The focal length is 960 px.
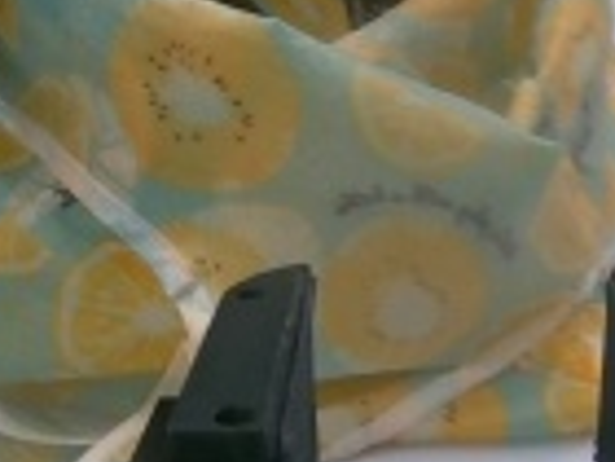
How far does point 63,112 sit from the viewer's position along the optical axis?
250mm

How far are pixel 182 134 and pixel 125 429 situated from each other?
0.276 feet

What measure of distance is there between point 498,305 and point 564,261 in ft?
0.07

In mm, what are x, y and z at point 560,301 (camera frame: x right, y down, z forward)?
(68, 19, 252)

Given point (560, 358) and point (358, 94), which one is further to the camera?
point (560, 358)

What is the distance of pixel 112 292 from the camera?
25.3 centimetres

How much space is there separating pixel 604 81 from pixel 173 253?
5.40 inches

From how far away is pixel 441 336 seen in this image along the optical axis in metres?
0.24

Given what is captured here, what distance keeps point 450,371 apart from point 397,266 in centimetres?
3.9

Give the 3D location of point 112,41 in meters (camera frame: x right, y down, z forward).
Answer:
(-0.045, -0.044, 0.230)

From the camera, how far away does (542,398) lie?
0.26 meters

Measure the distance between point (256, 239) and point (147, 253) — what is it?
0.03 metres

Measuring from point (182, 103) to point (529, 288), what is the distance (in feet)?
0.32

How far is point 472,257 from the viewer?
0.23 metres

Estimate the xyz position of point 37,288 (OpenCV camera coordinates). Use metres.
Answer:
(-0.073, 0.016, 0.265)

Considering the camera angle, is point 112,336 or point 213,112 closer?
point 213,112

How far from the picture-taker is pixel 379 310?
0.23 metres

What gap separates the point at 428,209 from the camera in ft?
0.75

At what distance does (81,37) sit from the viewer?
0.23 m

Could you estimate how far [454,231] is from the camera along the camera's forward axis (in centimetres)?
23.1
